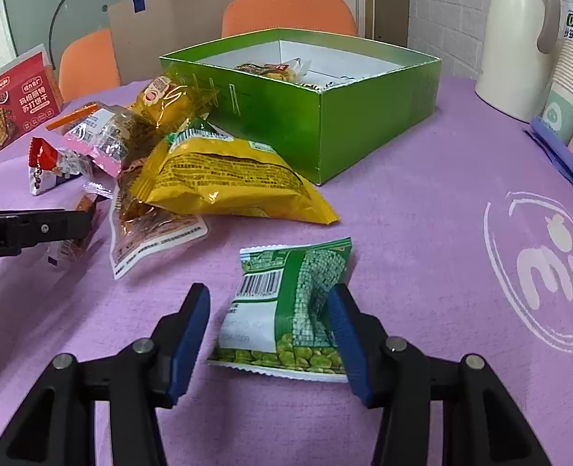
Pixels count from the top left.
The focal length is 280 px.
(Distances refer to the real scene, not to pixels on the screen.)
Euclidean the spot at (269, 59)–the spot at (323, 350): 44.7 centimetres
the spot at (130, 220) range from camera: 16.1 centimetres
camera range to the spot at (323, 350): 10.4 centimetres
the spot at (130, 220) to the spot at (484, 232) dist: 23.7 centimetres
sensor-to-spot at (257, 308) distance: 11.5 centimetres
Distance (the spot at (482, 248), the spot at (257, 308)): 14.6 centimetres
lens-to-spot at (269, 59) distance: 40.3 centimetres
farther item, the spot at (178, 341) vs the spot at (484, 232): the spot at (484, 232)
